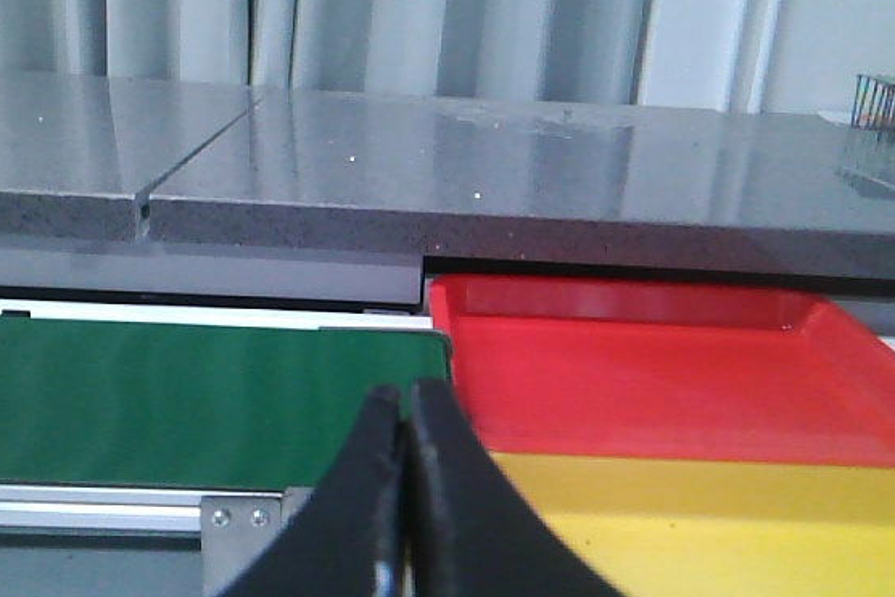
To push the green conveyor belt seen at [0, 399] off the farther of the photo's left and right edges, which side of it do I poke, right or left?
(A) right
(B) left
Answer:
B
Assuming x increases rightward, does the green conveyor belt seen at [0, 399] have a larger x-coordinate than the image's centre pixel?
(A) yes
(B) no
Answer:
B
